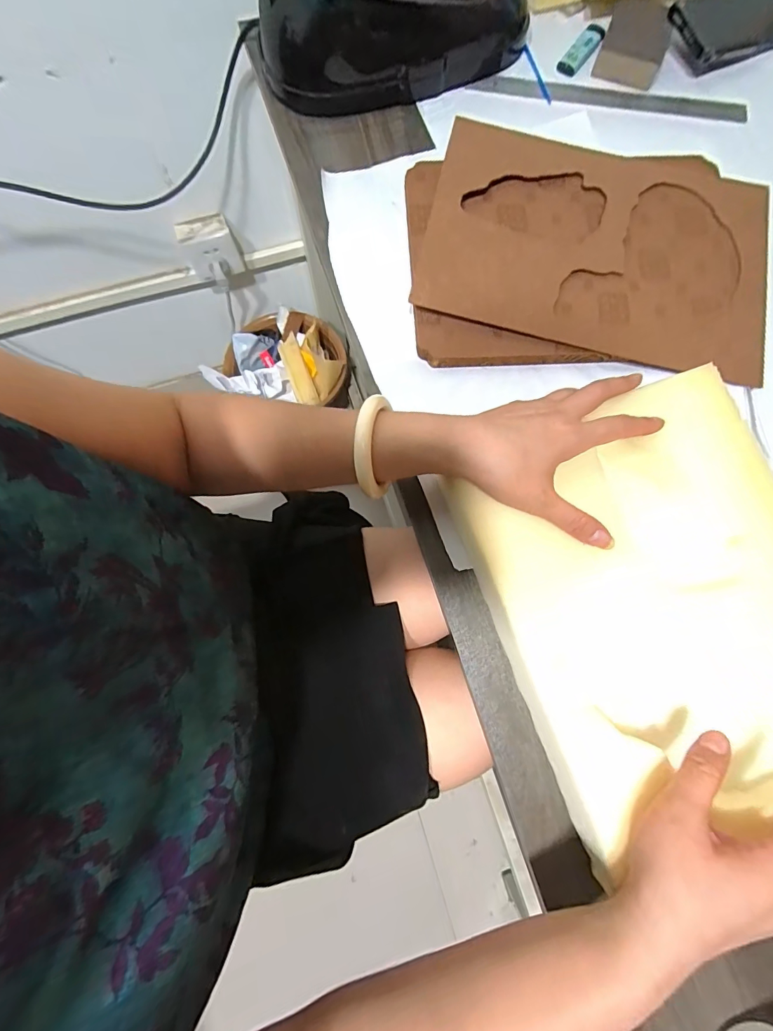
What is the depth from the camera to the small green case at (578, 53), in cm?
49.0
